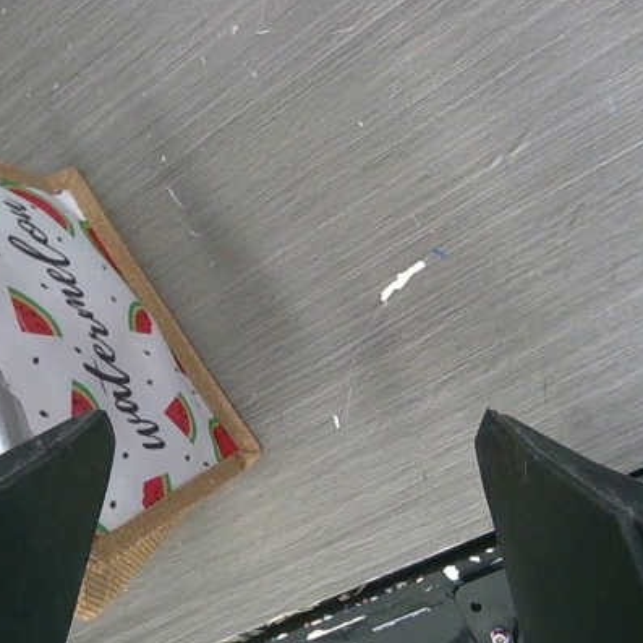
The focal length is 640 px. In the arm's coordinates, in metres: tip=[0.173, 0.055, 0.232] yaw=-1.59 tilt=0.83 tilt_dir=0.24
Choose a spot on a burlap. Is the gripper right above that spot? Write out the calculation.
Burlap: at (122, 551)
Going straight down, the gripper lands at: (408, 353)
Gap right in the picture: about -0.105 m
Gap up in the picture: about -0.077 m
Picture right, in the arm's axes = (cos(yaw), sin(yaw)) = (cos(-1.59), sin(-1.59)) = (-0.019, -1.000)
Picture up, in the arm's axes = (-sin(yaw), cos(yaw)) = (1.000, -0.019)
Move = gap right * picture right + gap up * picture up = -0.105 * (-0.019, -1.000) + (-0.077) * (1.000, -0.019) = (-0.075, 0.106) m
New position = tip + move = (0.173, 0.055) + (-0.075, 0.106) = (0.098, 0.161) m
Length of the move = sqrt((-0.075)^2 + 0.106^2) = 0.130 m
Lined up (within 0.02 m)? 0.130 >= 0.02, so no
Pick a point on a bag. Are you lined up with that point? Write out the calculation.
Bag: at (81, 336)
Going straight down, the gripper lands at: (408, 353)
Gap right in the picture: about -0.145 m
Gap up in the picture: about 0.013 m
Picture right, in the arm's axes = (cos(yaw), sin(yaw)) = (cos(-1.59), sin(-1.59)) = (-0.019, -1.000)
Picture up, in the arm's axes = (-sin(yaw), cos(yaw)) = (1.000, -0.019)
Move = gap right * picture right + gap up * picture up = -0.145 * (-0.019, -1.000) + 0.013 * (1.000, -0.019) = (0.016, 0.145) m
New position = tip + move = (0.173, 0.055) + (0.016, 0.145) = (0.189, 0.200) m
Length of the move = sqrt(0.016^2 + 0.145^2) = 0.146 m
Lined up (within 0.02 m)? 0.146 >= 0.02, so no
